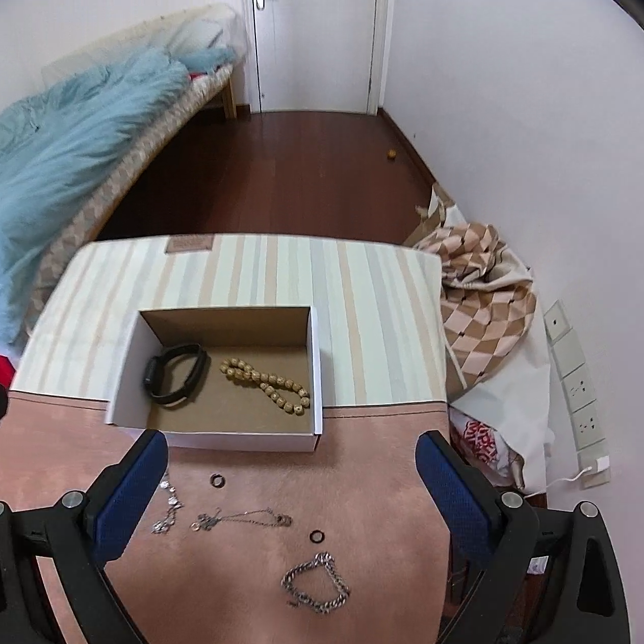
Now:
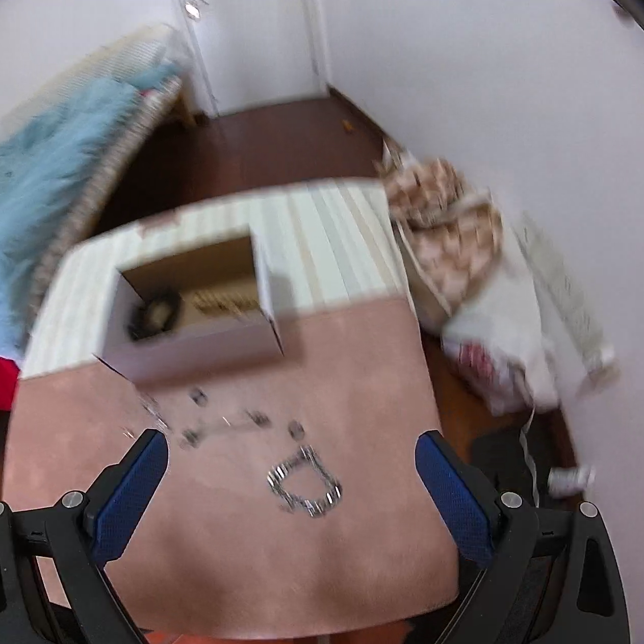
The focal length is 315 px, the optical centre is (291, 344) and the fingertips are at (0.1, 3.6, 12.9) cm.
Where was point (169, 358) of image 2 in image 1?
[193, 442]
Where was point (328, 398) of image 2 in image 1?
[353, 508]
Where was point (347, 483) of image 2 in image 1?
[356, 589]
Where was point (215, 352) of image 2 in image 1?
[247, 446]
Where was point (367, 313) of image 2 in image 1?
[409, 423]
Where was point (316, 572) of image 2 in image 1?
out of view
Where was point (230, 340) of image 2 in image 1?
[265, 441]
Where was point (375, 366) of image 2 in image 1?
[405, 483]
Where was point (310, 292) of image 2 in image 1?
[353, 381]
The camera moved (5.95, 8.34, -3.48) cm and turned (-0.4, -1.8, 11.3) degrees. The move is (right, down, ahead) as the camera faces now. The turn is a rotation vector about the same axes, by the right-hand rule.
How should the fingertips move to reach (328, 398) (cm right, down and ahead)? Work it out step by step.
In image 1: (353, 508)
Lens distortion: too large to triangulate
Depth ≈ 29.2 cm
Right of the camera = (x − centre x) × depth ÷ focal length = (328 − 291) × 29.2 ÷ 315 = 3.4 cm
Down from the camera = (y − centre y) × depth ÷ focal length = (398 − 344) × 29.2 ÷ 315 = 5.0 cm
From the fingertips = (right, down, depth) − fingertips = (3.4, 5.0, 29.2) − (0.1, 3.6, 12.9) = (3.3, 1.4, 16.3) cm
Between the fingers? no
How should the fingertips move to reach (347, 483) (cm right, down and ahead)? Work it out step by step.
In image 1: (356, 589)
Lens distortion: too large to triangulate
Depth ≈ 25.2 cm
Right of the camera ≈ 4.9 cm
Down from the camera ≈ 12.1 cm
From the fingertips = (right, down, depth) − fingertips = (4.9, 12.1, 25.2) − (0.1, 3.6, 12.9) = (4.8, 8.5, 12.3) cm
Between the fingers? no
